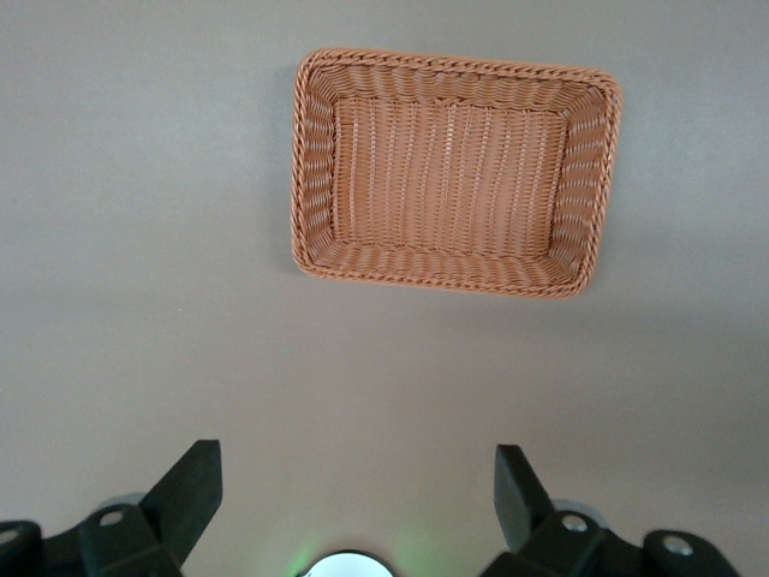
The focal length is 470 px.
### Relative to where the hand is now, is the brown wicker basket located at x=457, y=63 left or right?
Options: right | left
right

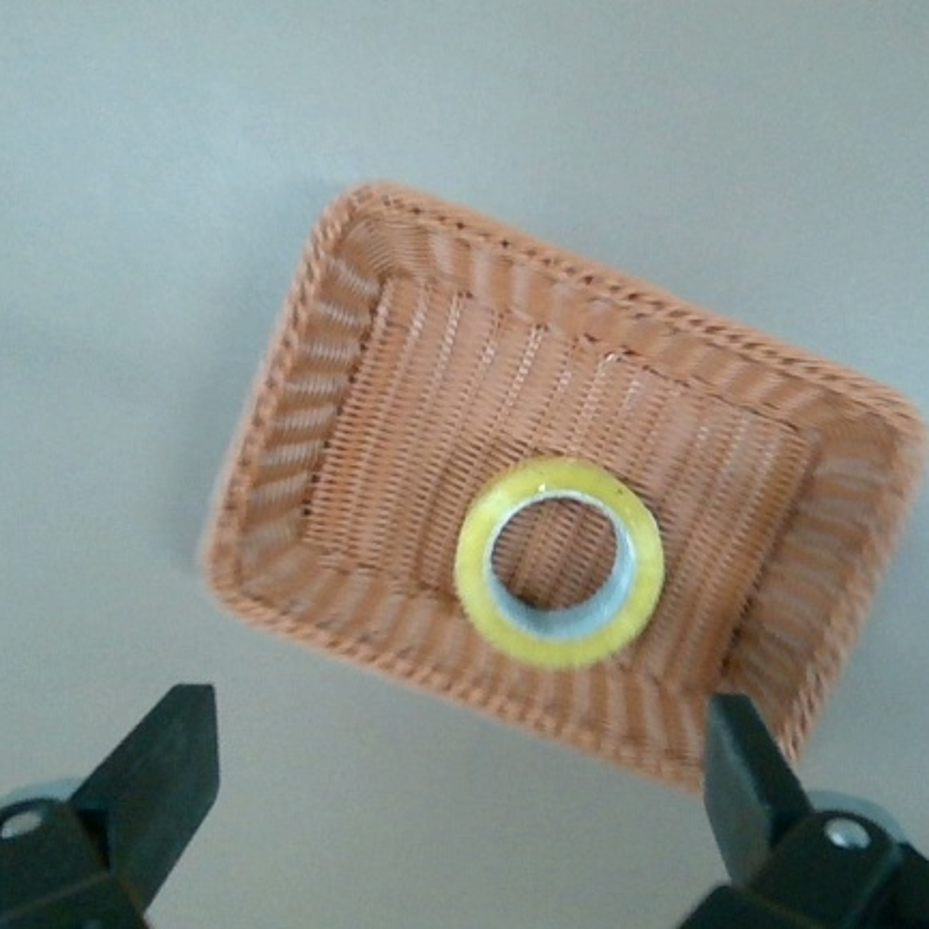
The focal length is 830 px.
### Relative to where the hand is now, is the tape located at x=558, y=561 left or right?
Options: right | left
right

